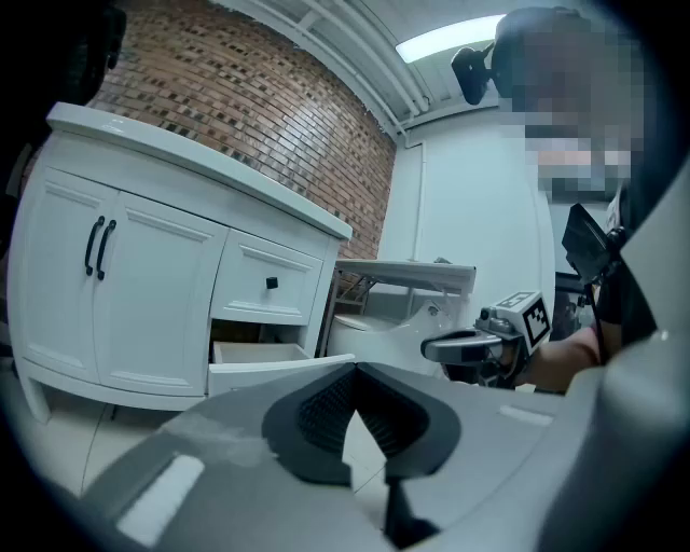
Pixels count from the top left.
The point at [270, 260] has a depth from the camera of 41.4 centimetres.
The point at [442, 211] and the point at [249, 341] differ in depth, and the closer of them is the point at [249, 341].
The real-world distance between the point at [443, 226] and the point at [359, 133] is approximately 107.7 centimetres.
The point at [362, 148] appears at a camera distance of 118.5 centimetres.
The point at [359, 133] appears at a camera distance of 114.3 centimetres.
